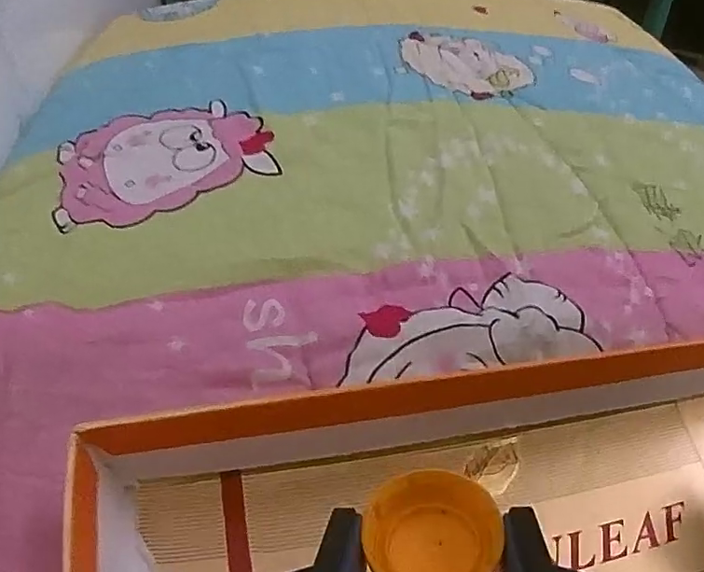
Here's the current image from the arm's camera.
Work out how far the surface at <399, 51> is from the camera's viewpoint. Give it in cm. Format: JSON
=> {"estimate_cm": 36.2}
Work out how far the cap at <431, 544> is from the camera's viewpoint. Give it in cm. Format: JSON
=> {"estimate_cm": 10.9}
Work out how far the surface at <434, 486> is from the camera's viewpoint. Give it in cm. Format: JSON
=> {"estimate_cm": 11.5}
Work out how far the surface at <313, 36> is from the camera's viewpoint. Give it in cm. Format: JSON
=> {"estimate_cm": 37.9}
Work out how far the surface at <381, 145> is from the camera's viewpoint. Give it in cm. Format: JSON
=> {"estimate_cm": 27.7}
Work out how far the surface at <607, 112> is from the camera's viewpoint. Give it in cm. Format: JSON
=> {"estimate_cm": 31.8}
